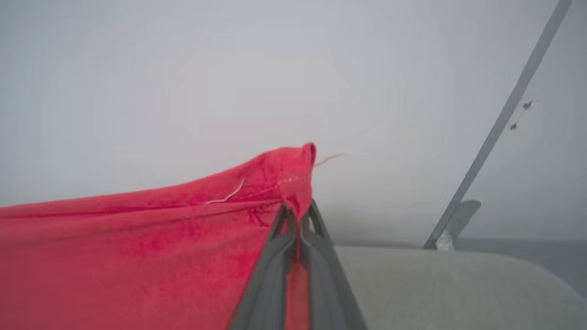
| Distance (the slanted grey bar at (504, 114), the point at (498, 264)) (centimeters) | 21.9 |
